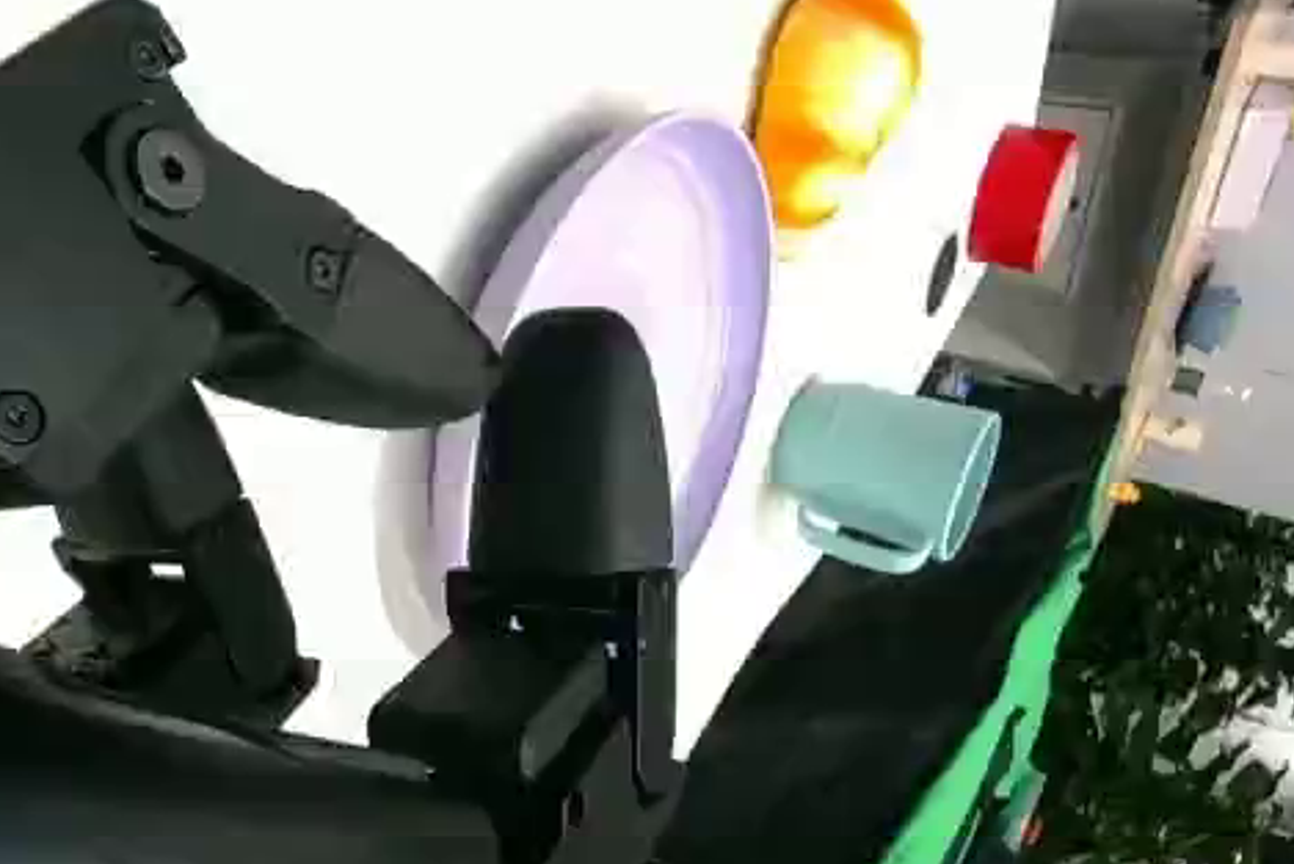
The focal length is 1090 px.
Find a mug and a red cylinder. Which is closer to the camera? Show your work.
Mug: at (884, 470), depth ≈ 53.9 cm
Red cylinder: at (1024, 197), depth ≈ 72.2 cm
Comparison: 53.9 < 72.2
Answer: mug
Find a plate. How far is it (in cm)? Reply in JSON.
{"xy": [688, 263], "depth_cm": 39.4}
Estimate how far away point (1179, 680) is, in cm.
374.5
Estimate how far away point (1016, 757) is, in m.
1.315
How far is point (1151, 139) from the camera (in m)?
1.803
